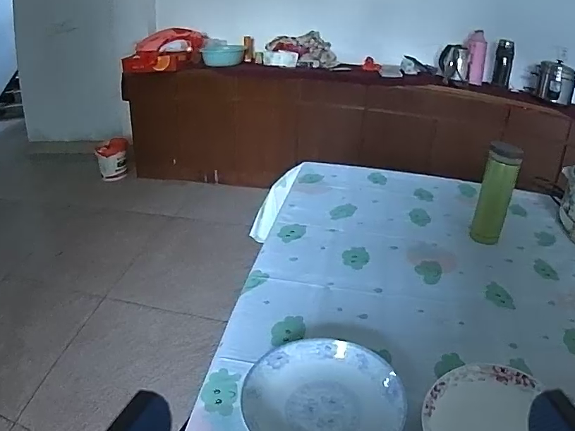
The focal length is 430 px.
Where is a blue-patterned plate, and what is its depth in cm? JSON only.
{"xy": [324, 405], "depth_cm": 46.9}
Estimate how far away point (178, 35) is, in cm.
231.1
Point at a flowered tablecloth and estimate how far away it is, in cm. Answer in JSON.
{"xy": [431, 283], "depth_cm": 67.6}
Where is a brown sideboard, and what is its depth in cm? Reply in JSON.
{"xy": [360, 120], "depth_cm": 244.0}
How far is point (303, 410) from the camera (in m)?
0.460
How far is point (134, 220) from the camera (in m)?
2.331
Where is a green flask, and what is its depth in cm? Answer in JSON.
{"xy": [494, 202], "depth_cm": 74.6}
